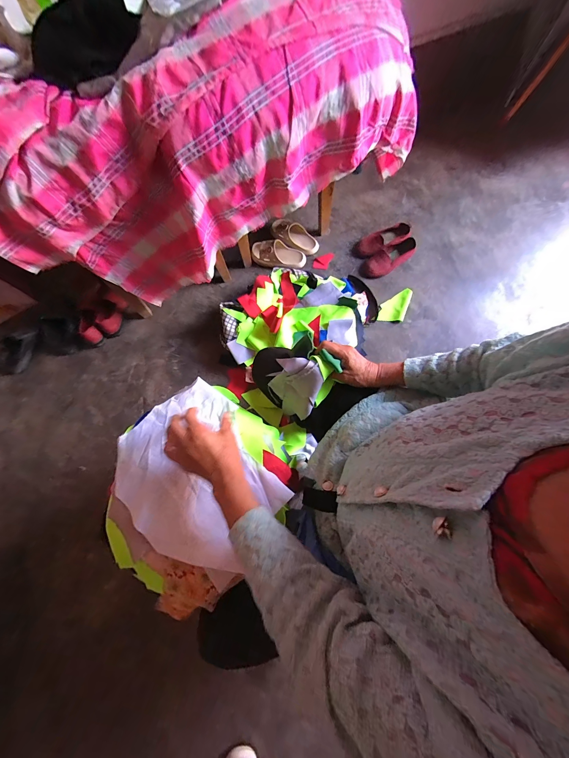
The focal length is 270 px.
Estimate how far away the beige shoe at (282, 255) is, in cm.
110.1
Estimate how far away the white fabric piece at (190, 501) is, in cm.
47.3
